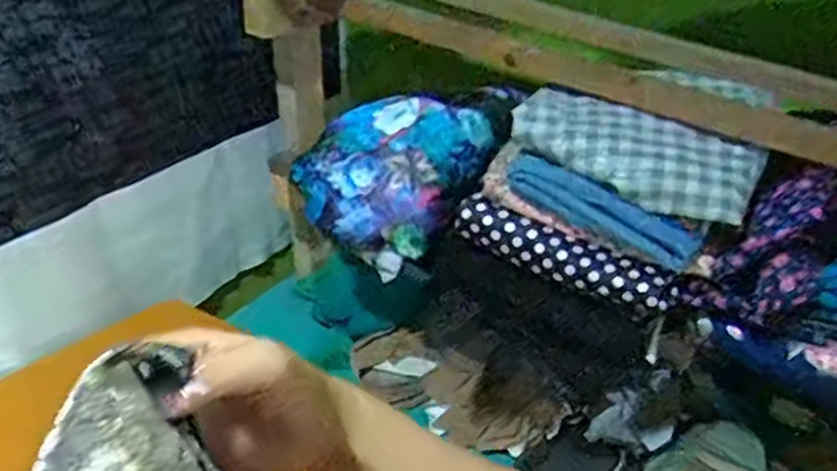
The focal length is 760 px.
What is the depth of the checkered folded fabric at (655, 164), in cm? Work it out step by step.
Edge pixels: (511, 113), (755, 189)
Physical size ≈ 24.2 cm
Size in pixels = √((755 - 511)² + (189 - 113)²) = 256 px
Distance from the camera = focal length × physical size / size in pixels = 760 × 24.2 / 256 = 71.8 cm
